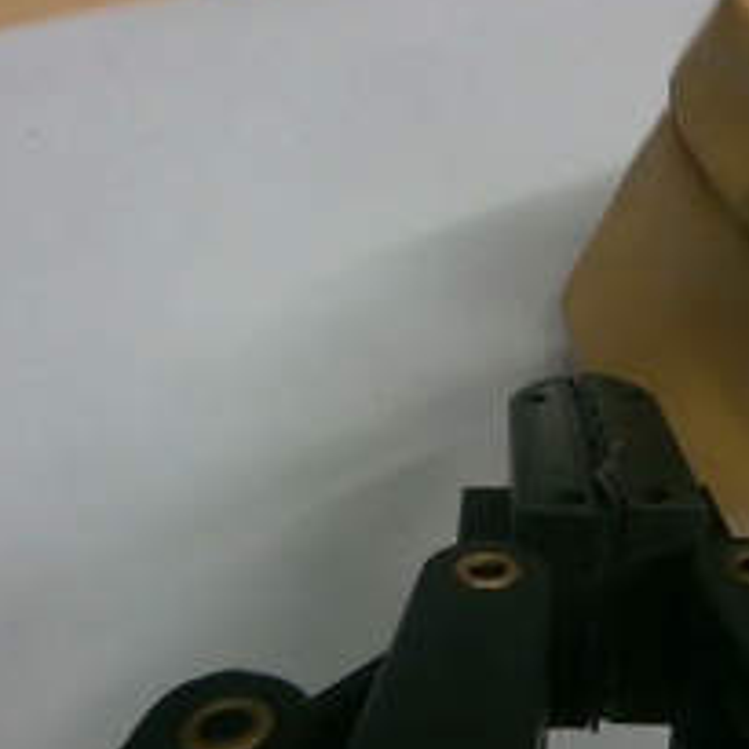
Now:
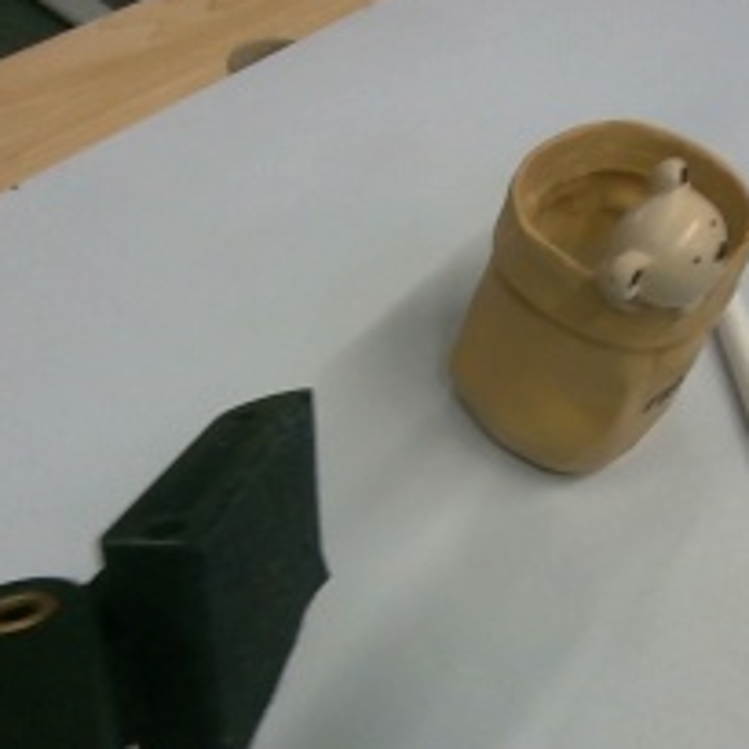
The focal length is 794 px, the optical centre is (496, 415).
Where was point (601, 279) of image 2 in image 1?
moved
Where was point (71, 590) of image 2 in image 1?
on the gripper
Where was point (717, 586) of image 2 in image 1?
out of view
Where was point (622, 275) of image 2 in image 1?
moved
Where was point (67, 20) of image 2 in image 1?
out of view
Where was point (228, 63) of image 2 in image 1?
out of view
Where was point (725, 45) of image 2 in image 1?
out of view
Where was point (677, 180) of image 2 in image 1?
out of view
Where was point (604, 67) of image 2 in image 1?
out of view
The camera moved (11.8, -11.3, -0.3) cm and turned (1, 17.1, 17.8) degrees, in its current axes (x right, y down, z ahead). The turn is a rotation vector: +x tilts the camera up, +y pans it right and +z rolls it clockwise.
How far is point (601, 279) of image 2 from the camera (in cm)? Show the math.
Match in image 1: it moved, so can't triangulate
Depth ≈ 18.9 cm
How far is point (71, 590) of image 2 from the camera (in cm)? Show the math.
Match in image 1: it moves with the camera, so can't triangulate
Depth ≈ 7.1 cm
